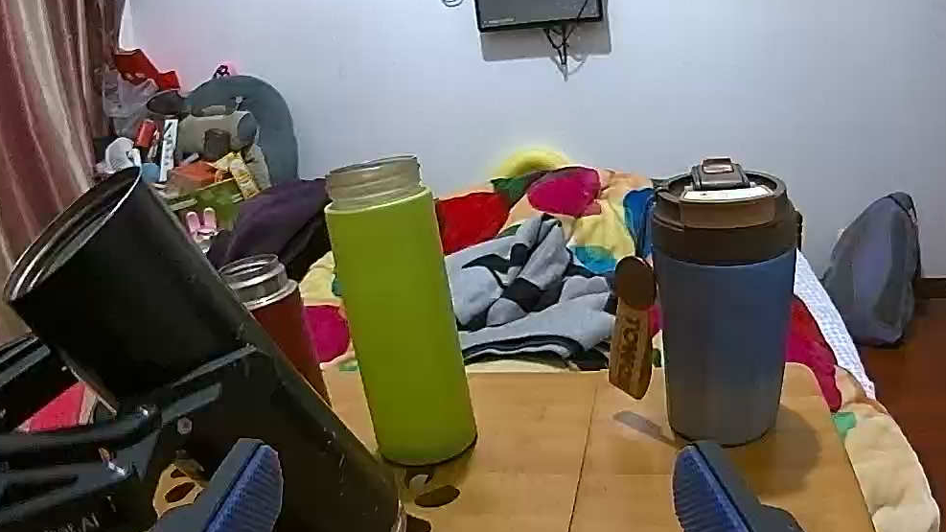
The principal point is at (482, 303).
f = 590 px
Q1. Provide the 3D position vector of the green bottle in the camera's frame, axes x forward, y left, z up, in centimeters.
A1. (30.5, 4.7, 4.2)

